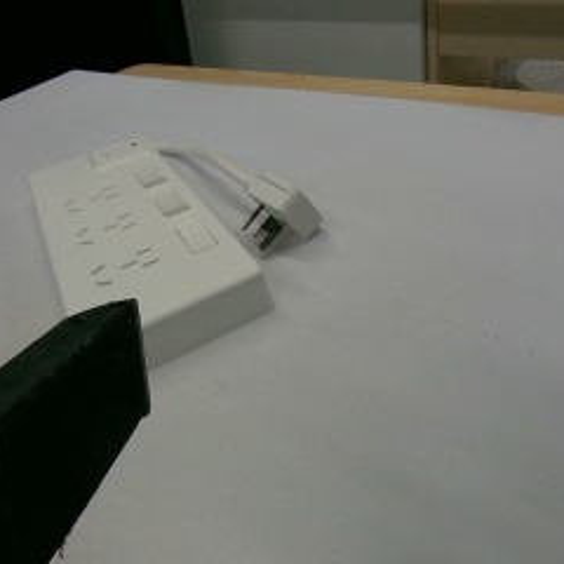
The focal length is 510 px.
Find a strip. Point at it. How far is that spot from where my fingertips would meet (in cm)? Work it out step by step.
Where the fingertips would meet: pixel (380, 311), depth: about 11.2 cm
Strip: pixel (142, 247), depth: about 25.9 cm
Ahead = object depth - fingertip depth = 25.9 - 11.2 = 14.7 cm
Right of the fingertips: about -10.9 cm
Down from the fingertips: about -2.4 cm
Straight-line distance = sqrt(ahead^2 + right^2 + down^2) = sqrt(14.7^2 + (-10.9)^2 + (-2.4)^2) = 18.5 cm
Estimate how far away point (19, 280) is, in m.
0.295
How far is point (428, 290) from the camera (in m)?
0.246
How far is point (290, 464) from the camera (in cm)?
18.1
